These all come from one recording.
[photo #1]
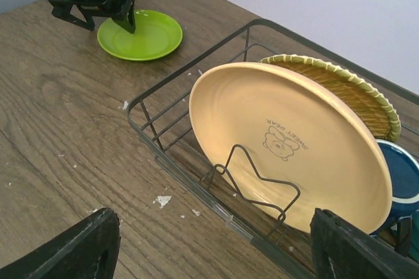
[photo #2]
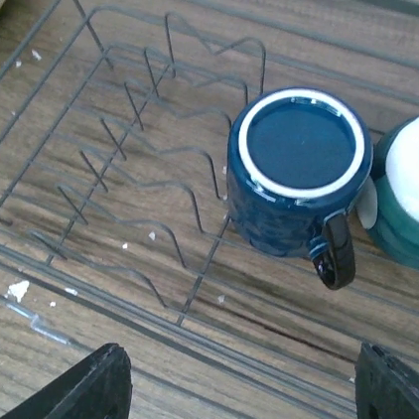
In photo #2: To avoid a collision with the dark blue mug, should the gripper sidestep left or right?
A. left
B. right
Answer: A. left
